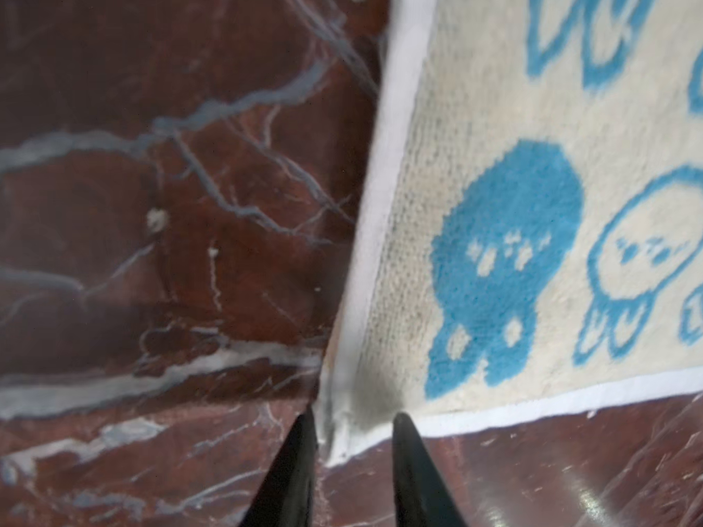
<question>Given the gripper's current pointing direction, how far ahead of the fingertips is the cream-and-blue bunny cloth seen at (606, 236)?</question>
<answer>1 in</answer>
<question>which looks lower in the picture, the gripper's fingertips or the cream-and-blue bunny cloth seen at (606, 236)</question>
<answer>the gripper's fingertips</answer>
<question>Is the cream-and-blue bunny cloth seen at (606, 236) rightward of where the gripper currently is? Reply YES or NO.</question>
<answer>YES</answer>
